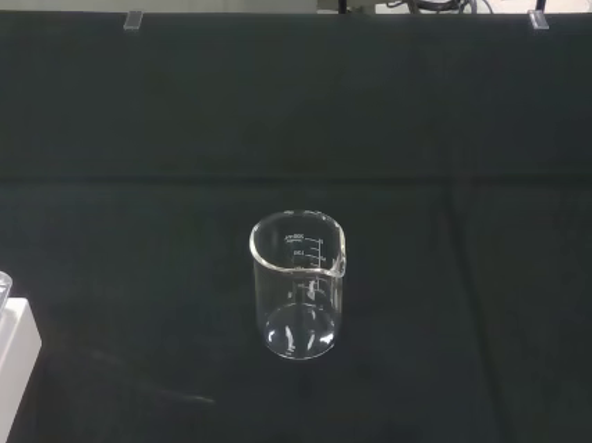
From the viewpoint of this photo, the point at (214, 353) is 0.654 m away.
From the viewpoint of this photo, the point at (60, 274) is 0.723 m away.
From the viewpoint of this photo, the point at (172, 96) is 0.925 m away.
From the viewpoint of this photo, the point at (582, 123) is 0.867 m away.
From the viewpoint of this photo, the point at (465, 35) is 1.009 m away.
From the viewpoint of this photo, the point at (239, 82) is 0.944 m away.
